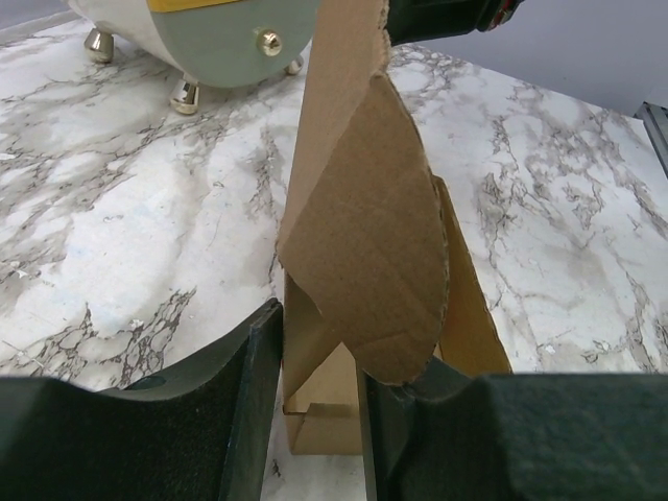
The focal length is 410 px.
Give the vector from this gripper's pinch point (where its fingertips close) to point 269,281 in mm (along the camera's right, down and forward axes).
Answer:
(-37, -2, 114)

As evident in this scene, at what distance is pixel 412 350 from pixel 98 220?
0.264 metres

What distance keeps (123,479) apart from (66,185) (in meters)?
0.304

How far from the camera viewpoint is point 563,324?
28.7cm

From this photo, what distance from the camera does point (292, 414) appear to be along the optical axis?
0.572ft

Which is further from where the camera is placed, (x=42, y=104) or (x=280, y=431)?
(x=42, y=104)

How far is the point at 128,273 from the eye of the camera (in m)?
0.247

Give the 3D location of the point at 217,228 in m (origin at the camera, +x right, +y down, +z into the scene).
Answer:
(-0.084, -0.020, 0.286)

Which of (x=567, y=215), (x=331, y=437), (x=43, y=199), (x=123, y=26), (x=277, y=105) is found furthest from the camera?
(x=277, y=105)

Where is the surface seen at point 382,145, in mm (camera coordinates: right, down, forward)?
(7, -18, 67)

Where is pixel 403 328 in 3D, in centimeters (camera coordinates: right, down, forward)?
(1.2, 1.3, 7.6)

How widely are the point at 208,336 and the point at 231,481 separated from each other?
0.540 ft

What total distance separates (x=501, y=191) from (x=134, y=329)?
0.331 m

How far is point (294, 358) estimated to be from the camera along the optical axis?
152 mm

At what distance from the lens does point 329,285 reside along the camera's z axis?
0.086m

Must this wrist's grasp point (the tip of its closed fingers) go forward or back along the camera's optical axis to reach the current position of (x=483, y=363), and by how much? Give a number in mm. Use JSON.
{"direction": "forward", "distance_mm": 64}

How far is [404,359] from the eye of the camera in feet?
0.254

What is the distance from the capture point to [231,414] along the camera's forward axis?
0.074 m

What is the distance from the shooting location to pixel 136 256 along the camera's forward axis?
256mm

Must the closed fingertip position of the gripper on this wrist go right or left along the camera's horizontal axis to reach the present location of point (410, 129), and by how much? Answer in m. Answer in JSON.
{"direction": "right", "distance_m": 0.019}

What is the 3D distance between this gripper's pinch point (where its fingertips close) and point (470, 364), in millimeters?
118

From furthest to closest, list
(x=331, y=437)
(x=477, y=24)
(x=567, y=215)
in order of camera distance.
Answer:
1. (x=567, y=215)
2. (x=477, y=24)
3. (x=331, y=437)

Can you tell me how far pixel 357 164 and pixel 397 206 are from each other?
0.034ft

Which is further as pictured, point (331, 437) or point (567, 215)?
point (567, 215)

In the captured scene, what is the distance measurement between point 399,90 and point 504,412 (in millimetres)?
518

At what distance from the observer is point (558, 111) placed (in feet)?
1.817

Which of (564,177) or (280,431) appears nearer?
(280,431)
